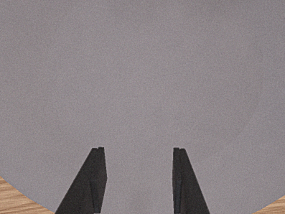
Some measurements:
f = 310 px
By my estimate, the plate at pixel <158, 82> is 8.1 in from the camera.
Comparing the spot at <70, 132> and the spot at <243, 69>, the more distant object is the spot at <70, 132>.
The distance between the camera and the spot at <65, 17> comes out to 7.3 in.
